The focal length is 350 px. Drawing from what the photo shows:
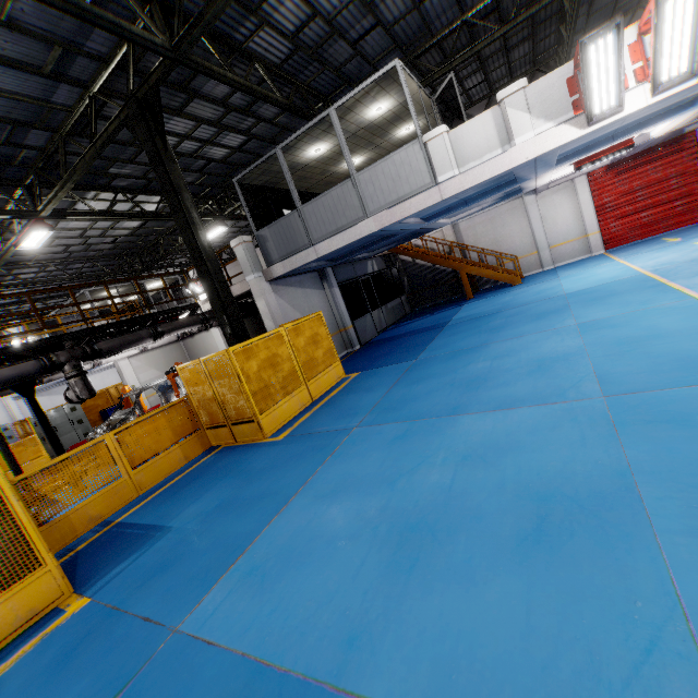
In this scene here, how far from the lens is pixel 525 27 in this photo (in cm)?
1262

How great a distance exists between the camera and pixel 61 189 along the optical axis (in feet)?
32.9

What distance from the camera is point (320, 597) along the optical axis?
317cm

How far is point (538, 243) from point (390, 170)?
1249cm

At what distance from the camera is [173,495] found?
6758mm

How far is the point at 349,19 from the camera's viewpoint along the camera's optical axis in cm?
925

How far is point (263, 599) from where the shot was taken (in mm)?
3391

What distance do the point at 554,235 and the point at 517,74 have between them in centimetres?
761

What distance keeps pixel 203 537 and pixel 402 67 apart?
1071cm

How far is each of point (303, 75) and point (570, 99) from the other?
778 cm

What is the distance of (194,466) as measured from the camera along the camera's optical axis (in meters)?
8.02

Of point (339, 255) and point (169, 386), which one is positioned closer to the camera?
point (339, 255)

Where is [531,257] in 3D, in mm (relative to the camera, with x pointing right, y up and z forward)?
(9659, 4815, 18453)

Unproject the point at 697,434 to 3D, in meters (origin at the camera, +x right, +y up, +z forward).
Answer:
(3.42, -0.84, 3.43)

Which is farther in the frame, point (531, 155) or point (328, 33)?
point (328, 33)

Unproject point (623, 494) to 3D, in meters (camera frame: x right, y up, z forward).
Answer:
(2.41, -1.28, 3.06)

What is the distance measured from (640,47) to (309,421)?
971cm

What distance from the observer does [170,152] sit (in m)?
7.97

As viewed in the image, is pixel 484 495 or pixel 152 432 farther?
pixel 152 432

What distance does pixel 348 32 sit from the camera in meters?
9.70

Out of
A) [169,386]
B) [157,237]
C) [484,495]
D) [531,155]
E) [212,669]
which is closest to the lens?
[212,669]

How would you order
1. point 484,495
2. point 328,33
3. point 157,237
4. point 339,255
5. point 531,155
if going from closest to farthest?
point 484,495
point 531,155
point 328,33
point 339,255
point 157,237

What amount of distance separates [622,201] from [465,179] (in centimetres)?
1294
